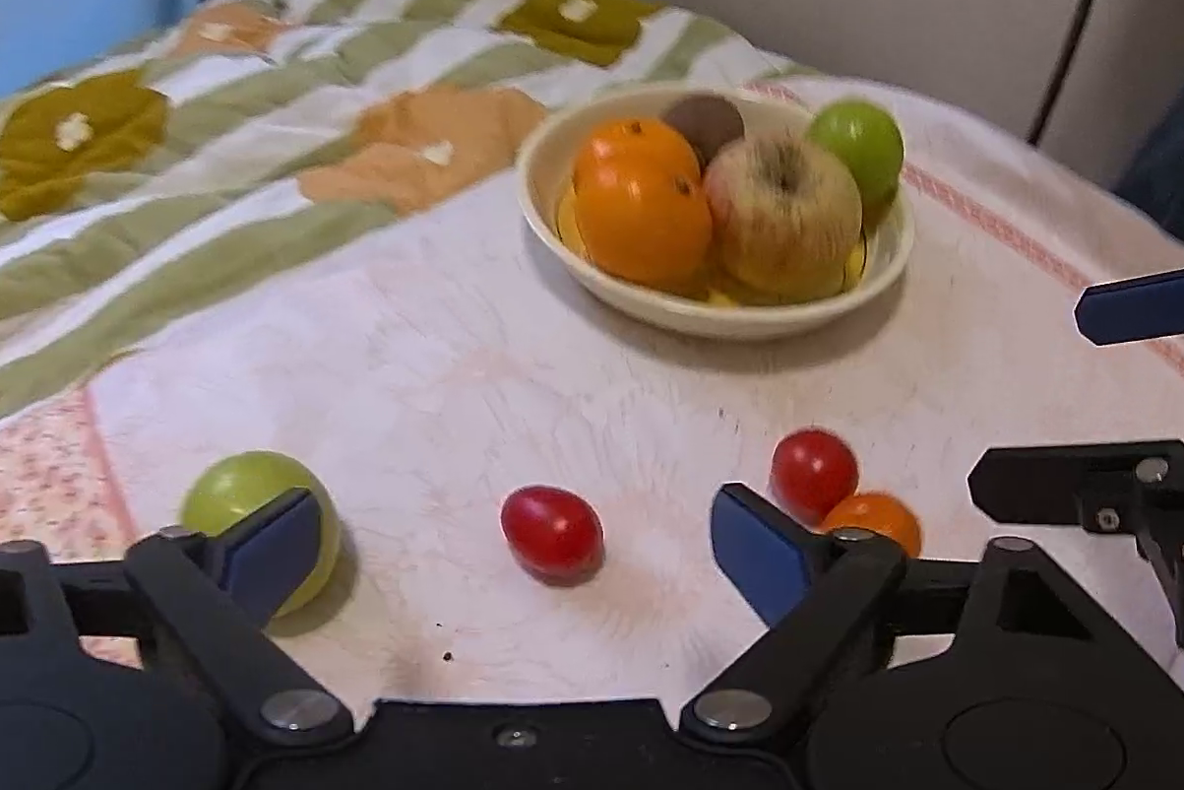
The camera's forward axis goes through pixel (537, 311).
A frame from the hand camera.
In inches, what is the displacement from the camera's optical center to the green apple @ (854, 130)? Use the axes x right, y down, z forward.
(6.3, -3.8, 12.5)

